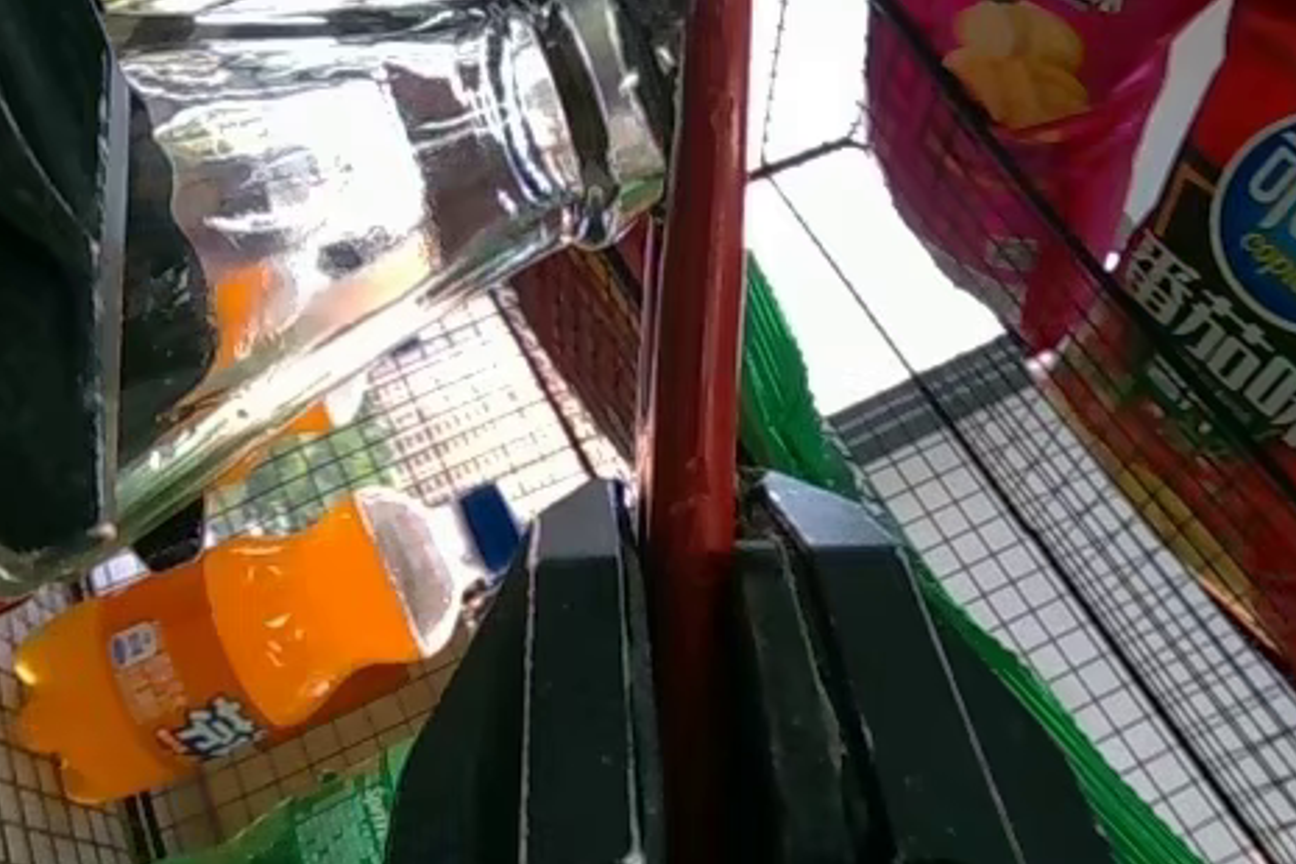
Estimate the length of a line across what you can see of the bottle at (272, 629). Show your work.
Physical size ≈ 13.5 cm
Edge pixels: (18, 738), (444, 557)
Size in the image = √((444 - 18)² + (738 - 557)²) = 463 px
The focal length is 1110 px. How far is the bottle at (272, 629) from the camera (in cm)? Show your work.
Depth = focal length · physical size / size in the image = 1110 · 13.5 / 463 = 32.4 cm
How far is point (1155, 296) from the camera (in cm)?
30.8
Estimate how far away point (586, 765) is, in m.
0.06
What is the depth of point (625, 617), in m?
0.07
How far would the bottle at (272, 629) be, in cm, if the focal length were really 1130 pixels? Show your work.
Depth = focal length · physical size / size in the image = 1130 · 13.5 / 463 = 32.9 cm
